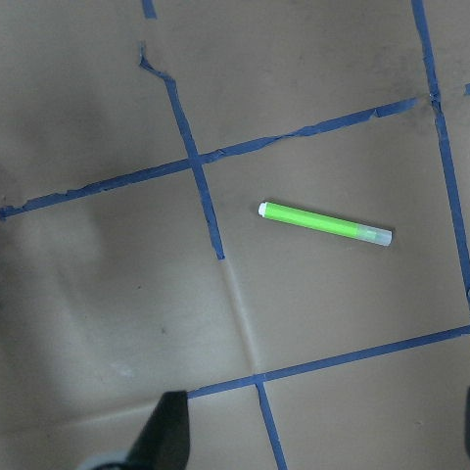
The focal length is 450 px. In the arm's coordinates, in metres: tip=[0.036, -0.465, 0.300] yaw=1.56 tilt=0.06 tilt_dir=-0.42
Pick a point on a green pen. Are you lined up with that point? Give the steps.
Green pen: pixel (272, 211)
Spot straight below the gripper: (310, 249)
Error right in the picture ≈ -0.036 m
Error up in the picture ≈ 0.041 m
Picture right, in the arm's axes = (cos(yaw), sin(yaw)) = (cos(1.56), sin(1.56)) = (0.011, 1.000)
Picture up, in the arm's axes = (-sin(yaw), cos(yaw)) = (-1.000, 0.011)
Move = error right * picture right + error up * picture up = -0.036 * (0.011, 1.000) + 0.041 * (-1.000, 0.011) = (-0.041, -0.036) m
Goal = tip + move = (0.036, -0.465) + (-0.041, -0.036) = (-0.005, -0.501) m
Length of the move = sqrt((-0.041)^2 + (-0.036)^2) = 0.055 m
Lined up (within 0.02 m)? 0.055 >= 0.02, so no
